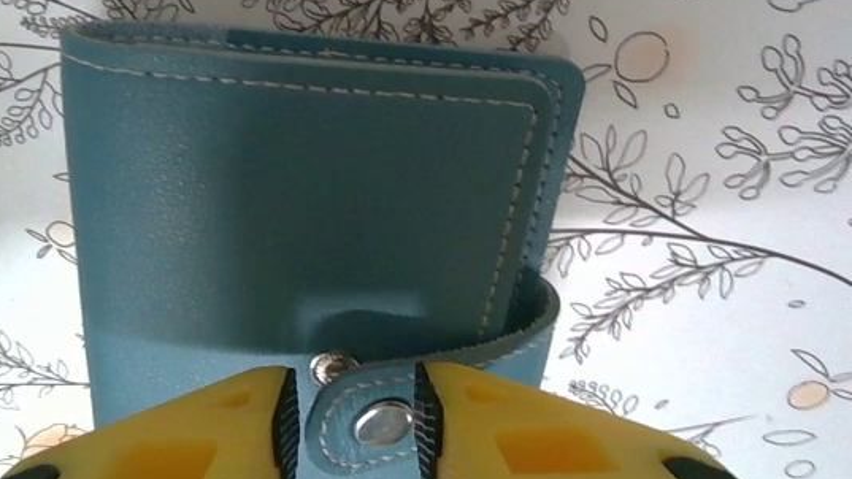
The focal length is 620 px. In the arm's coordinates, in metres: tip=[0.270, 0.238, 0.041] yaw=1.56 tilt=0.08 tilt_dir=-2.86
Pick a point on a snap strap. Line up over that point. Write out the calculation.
Snap strap: pixel (370, 419)
Where the gripper would land: (356, 381)
Gap right in the picture ~ 0.002 m
Gap up in the picture ~ -0.007 m
Picture right, in the arm's axes = (cos(yaw), sin(yaw)) = (cos(1.56), sin(1.56)) = (0.011, 1.000)
Picture up, in the arm's axes = (-sin(yaw), cos(yaw)) = (-1.000, 0.011)
Move = gap right * picture right + gap up * picture up = 0.002 * (0.011, 1.000) + (-0.007) * (-1.000, 0.011) = (0.007, 0.002) m
Goal = tip + move = (0.270, 0.238) + (0.007, 0.002) = (0.277, 0.240) m
Distance to move = sqrt(0.007**2 + 0.002**2) = 0.007 m
Lined up already (within 0.02 m)? 0.007 < 0.02, so yes
